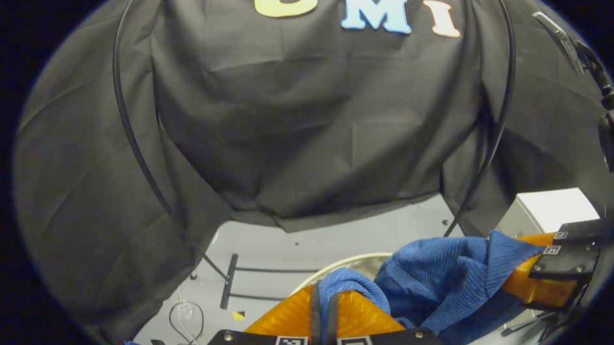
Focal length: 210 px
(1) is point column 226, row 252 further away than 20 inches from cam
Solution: Yes
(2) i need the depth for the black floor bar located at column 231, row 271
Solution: Roughly 33 inches.
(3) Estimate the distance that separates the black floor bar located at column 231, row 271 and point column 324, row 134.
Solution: Approximately 32 inches.
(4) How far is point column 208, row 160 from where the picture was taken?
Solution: Depth: 35 inches.
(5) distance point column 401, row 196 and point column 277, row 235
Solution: Looks like 27 inches.
